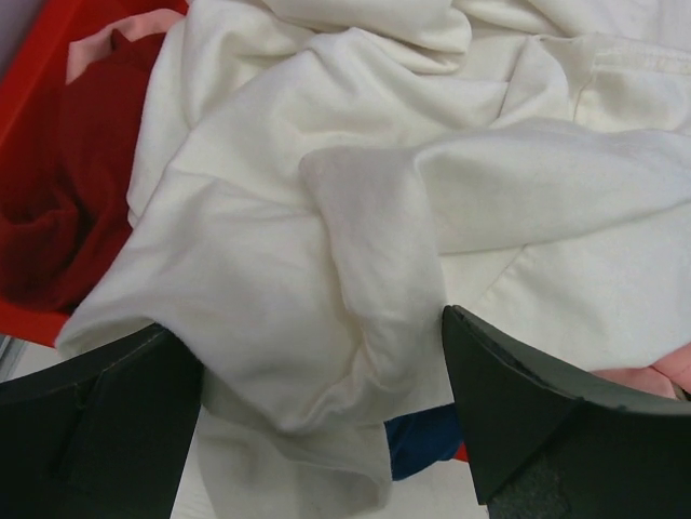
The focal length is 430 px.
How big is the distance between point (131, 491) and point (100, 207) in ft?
0.46

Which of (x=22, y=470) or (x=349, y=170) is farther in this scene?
(x=349, y=170)

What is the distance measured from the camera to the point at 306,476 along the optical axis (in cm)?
15.6

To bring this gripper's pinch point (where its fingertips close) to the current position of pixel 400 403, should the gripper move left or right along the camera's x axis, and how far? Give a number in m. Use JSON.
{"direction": "right", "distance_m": 0.024}

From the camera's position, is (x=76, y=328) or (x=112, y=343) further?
(x=76, y=328)

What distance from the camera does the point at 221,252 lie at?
0.14 meters

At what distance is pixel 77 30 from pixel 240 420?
7.73 inches

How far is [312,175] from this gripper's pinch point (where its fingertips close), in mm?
50

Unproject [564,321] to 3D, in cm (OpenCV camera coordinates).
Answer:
(8.9, 2.3, 17.0)

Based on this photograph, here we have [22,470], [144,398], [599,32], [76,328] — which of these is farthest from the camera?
[599,32]

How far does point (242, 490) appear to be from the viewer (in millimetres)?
161

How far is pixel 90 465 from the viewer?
7.7cm

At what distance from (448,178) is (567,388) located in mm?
79

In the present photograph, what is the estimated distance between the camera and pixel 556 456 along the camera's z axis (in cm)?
7.1

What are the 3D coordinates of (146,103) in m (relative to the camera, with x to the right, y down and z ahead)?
(-0.094, -0.077, 0.200)

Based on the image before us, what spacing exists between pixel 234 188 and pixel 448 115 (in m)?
0.10

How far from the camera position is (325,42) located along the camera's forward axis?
0.581 feet

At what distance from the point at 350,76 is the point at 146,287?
0.381 feet

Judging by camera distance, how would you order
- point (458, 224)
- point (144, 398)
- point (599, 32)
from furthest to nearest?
point (599, 32) → point (458, 224) → point (144, 398)

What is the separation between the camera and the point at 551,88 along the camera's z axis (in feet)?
0.58

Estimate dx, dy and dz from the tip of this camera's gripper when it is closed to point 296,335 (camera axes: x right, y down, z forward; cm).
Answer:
(-0.9, 0.4, -2.1)

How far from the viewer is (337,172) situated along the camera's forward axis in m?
0.15

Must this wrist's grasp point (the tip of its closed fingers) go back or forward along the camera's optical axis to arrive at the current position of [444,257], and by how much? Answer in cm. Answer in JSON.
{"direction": "forward", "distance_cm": 1.9}

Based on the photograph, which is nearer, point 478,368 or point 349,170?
point 478,368

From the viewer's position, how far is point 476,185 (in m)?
0.14

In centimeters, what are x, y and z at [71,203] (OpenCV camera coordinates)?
(-11.9, -2.6, 18.4)

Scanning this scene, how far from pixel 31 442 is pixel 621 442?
83 millimetres
